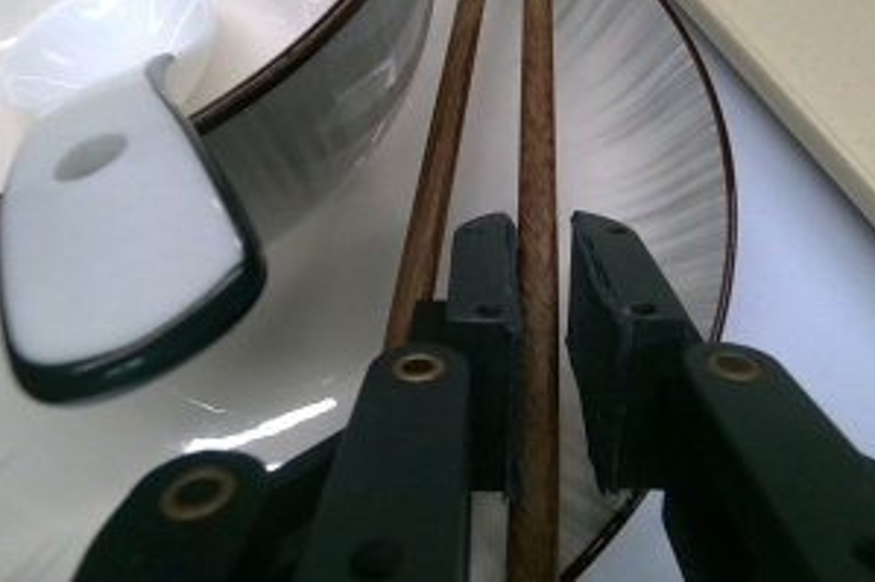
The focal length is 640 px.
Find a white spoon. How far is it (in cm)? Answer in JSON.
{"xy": [130, 267], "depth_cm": 4.4}
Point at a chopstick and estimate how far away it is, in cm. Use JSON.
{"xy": [536, 507], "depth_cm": 7.7}
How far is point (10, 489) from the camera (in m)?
0.114
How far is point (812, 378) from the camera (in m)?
0.125
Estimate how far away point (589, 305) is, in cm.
8.4
